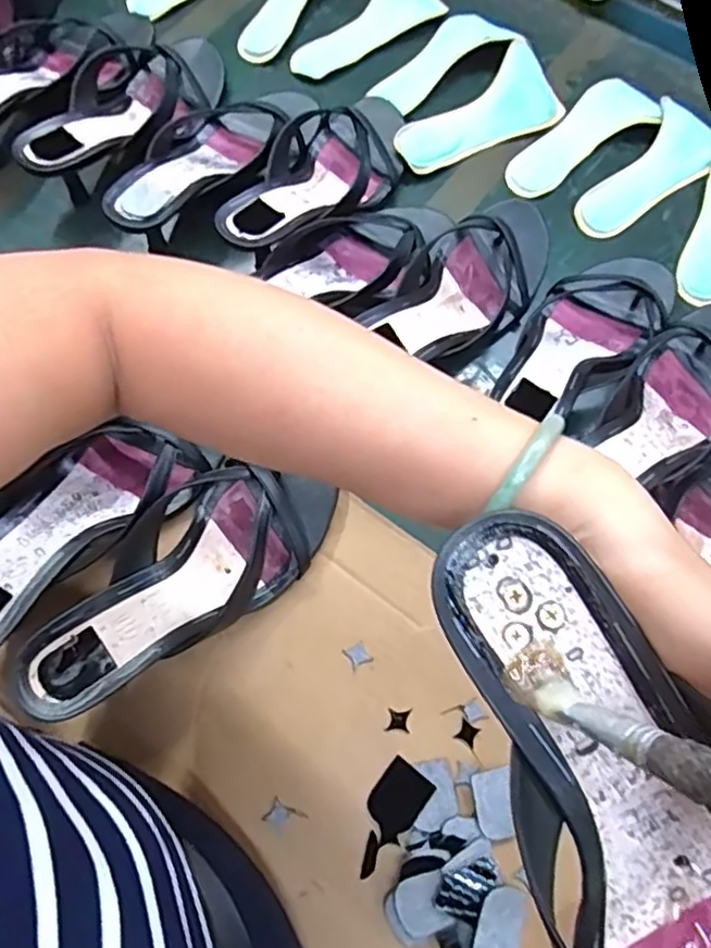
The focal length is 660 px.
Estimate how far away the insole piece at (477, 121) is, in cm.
61.9
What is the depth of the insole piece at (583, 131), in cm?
62.6
